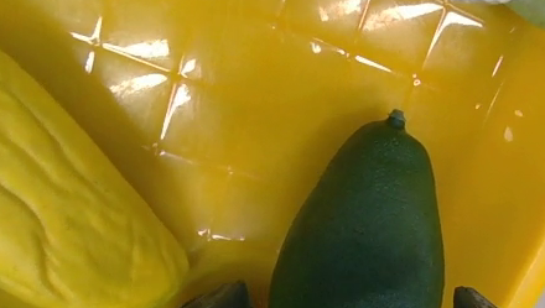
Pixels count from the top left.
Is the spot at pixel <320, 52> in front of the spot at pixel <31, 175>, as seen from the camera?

Nope

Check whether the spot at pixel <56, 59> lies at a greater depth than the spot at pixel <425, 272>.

Yep

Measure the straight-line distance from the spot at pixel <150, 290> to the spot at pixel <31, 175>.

Just about 4.6 centimetres.

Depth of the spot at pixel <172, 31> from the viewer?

18.4 centimetres.

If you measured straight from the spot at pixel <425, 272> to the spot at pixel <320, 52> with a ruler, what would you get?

I'd say 8.2 centimetres.

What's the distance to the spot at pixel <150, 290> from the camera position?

17.0 centimetres, roughly.

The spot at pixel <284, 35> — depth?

Its depth is about 18.4 centimetres.

